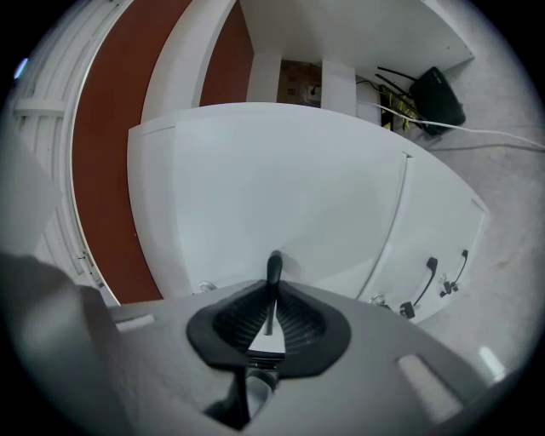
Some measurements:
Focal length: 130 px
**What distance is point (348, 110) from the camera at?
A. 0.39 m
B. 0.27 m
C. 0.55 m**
A. 0.39 m

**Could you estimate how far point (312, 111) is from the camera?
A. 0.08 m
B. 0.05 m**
A. 0.08 m

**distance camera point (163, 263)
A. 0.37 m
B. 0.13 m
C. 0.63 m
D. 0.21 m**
B. 0.13 m

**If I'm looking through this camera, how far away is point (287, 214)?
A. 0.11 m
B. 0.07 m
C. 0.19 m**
A. 0.11 m

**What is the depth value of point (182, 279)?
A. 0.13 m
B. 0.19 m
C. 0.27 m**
A. 0.13 m

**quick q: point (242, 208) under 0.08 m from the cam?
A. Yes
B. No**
B. No

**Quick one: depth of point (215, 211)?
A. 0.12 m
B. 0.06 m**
A. 0.12 m

